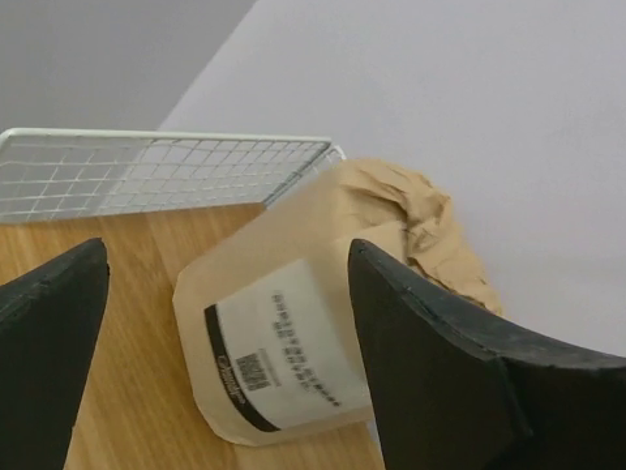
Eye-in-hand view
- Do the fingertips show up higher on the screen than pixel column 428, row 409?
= yes
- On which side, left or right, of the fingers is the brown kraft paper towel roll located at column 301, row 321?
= right
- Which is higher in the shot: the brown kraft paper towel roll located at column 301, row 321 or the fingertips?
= the fingertips
